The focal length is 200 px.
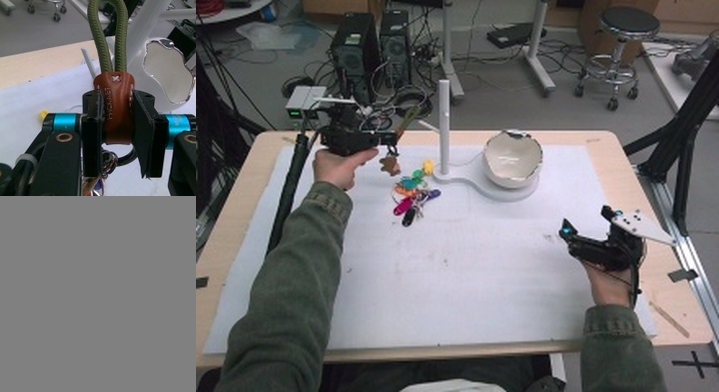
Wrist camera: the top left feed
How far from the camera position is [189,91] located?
1.154ft

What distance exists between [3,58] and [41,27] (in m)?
1.352

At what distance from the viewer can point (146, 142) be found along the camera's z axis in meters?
0.080

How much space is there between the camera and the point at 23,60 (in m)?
0.357

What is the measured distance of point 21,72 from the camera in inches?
13.23

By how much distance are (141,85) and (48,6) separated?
183.0 cm

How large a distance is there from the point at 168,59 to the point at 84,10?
6.174 ft

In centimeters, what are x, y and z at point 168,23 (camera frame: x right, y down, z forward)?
(112.1, -119.4, 311.5)

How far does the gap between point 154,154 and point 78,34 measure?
1778mm

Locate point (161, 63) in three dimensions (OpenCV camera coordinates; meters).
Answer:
(0.124, -0.066, 0.379)

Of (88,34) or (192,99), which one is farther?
(88,34)

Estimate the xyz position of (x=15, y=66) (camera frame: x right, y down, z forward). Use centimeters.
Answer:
(-14.2, -5.4, 33.9)

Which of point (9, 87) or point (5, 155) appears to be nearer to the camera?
point (5, 155)

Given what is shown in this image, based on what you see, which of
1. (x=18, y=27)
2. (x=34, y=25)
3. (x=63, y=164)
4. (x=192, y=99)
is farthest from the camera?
(x=34, y=25)

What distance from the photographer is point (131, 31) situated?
0.181 meters

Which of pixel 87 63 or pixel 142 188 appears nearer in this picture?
pixel 87 63

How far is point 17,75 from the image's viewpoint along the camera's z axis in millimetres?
328

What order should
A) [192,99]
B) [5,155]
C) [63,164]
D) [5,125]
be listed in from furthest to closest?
1. [192,99]
2. [5,125]
3. [5,155]
4. [63,164]

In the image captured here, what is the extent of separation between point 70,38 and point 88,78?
137.0 cm

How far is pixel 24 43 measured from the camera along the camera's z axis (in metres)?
1.356

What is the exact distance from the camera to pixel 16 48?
1.288 m

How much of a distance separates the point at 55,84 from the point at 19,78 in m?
0.061

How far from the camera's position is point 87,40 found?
5.748 feet
